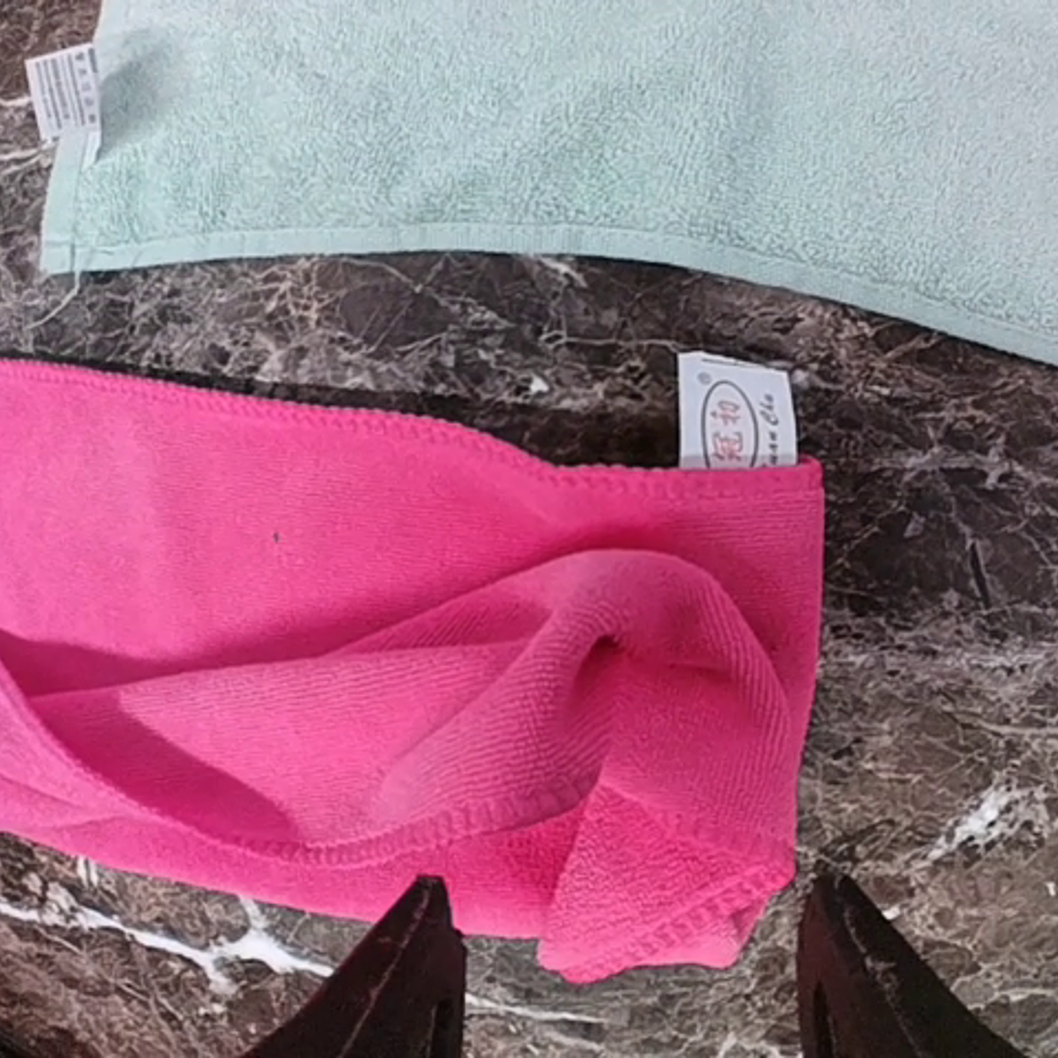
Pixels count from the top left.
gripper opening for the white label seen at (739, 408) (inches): 1.0
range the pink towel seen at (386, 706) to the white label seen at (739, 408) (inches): 3.8
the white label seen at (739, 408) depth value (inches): 6.4
